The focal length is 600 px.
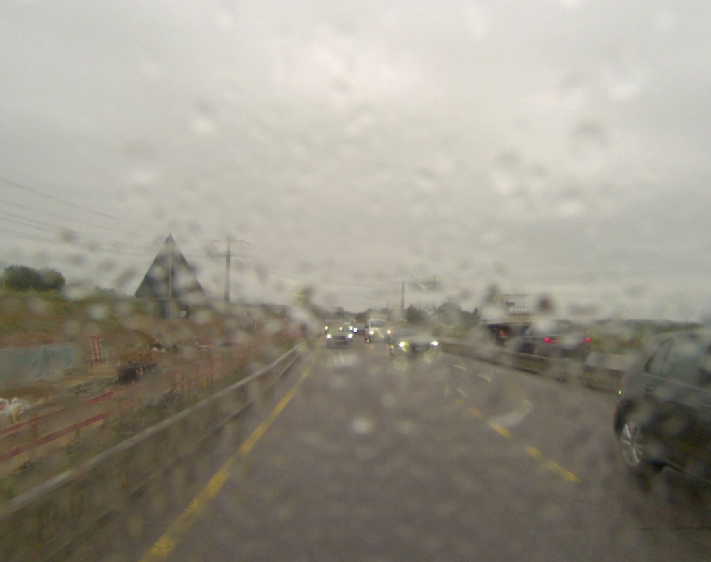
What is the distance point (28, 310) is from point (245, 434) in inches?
2673

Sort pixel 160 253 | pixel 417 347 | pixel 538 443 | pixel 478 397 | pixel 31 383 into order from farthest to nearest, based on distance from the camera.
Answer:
pixel 31 383
pixel 417 347
pixel 478 397
pixel 160 253
pixel 538 443

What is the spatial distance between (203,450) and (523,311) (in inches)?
1196

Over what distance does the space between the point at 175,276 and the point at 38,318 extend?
214 feet

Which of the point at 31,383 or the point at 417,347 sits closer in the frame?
the point at 417,347

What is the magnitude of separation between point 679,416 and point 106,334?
76282 millimetres

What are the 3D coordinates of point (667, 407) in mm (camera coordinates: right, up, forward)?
(2522, -1014, 4781)

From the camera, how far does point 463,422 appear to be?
32.4 feet

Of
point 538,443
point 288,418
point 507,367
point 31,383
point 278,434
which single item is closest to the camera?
point 538,443

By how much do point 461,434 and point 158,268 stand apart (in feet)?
18.3

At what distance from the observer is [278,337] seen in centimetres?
4900

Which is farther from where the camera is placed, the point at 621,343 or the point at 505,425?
the point at 621,343

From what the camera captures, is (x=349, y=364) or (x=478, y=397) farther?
(x=349, y=364)

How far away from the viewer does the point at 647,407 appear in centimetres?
551

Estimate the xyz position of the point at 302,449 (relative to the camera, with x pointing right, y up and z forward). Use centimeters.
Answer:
(-69, -227, 787)

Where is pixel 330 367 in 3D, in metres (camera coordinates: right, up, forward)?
(-0.86, -3.23, 22.00)

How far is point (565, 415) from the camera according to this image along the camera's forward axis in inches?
413

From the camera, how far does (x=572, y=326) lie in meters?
20.8

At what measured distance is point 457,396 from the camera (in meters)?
13.1

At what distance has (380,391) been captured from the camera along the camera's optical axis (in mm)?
14381

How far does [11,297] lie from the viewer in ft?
223

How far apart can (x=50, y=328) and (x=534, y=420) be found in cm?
6631

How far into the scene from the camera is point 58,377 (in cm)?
5217
